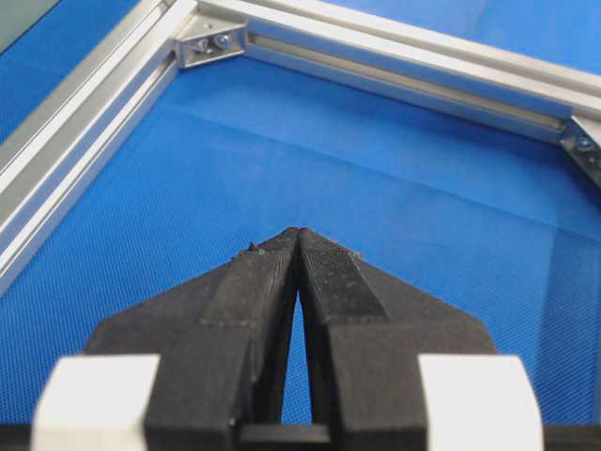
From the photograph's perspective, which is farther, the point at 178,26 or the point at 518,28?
the point at 518,28

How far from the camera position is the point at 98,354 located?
7.2 centimetres

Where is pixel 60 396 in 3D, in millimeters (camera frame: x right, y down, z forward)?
(-25, 19, 65)

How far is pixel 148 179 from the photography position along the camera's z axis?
28.1 cm

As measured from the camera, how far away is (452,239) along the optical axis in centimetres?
26.8

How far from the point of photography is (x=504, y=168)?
296mm

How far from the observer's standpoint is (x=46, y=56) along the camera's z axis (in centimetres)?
33.3

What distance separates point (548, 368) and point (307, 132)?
0.514 ft

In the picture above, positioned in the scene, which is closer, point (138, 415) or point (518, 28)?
point (138, 415)

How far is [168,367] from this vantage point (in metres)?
0.070

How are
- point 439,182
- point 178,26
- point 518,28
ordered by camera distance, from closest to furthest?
point 439,182
point 178,26
point 518,28

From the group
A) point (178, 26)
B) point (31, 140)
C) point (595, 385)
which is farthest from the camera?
point (178, 26)

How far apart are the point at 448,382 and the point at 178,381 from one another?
30 mm

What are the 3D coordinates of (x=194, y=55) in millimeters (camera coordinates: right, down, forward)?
(-52, -91, 328)

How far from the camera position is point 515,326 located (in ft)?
0.794

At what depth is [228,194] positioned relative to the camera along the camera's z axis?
0.278 meters

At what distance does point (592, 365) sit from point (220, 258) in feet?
0.509

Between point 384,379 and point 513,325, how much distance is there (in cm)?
19.3

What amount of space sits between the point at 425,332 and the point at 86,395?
41 millimetres

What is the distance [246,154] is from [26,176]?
10.0cm

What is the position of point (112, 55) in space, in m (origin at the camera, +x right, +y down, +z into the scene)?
(-0.089, -0.083, 0.300)

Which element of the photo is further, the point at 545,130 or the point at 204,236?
the point at 545,130

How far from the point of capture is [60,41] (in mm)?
341
